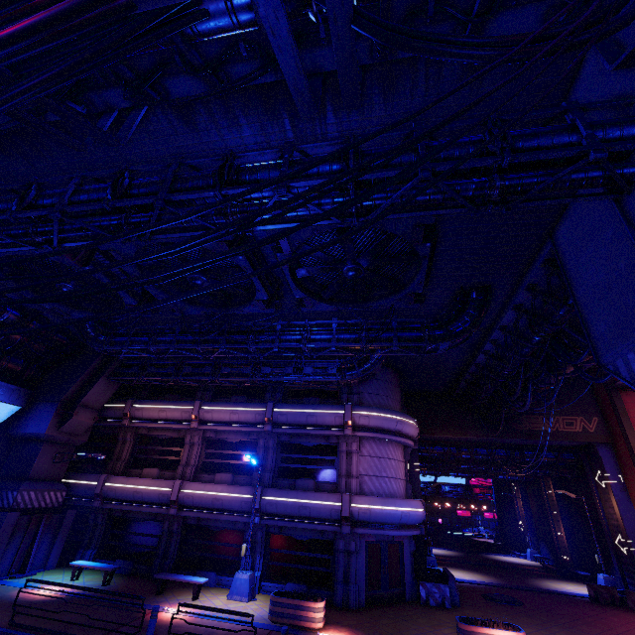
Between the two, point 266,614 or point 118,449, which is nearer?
point 266,614

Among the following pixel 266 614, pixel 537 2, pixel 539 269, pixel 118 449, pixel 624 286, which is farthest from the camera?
pixel 118 449

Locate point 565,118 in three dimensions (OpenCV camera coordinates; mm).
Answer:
(5778, -4643, 7410)

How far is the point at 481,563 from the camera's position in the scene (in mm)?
29531

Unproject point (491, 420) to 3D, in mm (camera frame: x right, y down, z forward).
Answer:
(12648, 7459, 23062)

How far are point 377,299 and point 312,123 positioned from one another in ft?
23.2

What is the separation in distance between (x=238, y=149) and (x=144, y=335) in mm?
10041

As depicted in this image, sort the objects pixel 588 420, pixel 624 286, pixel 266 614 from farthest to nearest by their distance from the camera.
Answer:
pixel 588 420 → pixel 266 614 → pixel 624 286

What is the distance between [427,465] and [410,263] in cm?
2354

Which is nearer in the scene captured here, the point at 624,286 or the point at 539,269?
the point at 624,286

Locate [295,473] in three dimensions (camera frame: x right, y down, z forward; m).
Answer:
(-1.32, 9.21, 18.70)

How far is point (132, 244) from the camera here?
10.6m

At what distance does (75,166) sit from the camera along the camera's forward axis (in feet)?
31.1

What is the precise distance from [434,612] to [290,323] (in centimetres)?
1556

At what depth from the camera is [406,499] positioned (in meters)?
17.4

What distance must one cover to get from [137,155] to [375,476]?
18.3m

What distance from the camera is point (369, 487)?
17562mm

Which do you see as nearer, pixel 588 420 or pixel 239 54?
pixel 239 54

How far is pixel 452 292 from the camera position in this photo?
45.3 feet

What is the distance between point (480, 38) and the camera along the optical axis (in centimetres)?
314

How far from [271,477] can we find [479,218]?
1685cm

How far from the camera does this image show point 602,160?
4797 millimetres

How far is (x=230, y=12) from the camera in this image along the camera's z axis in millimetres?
5180
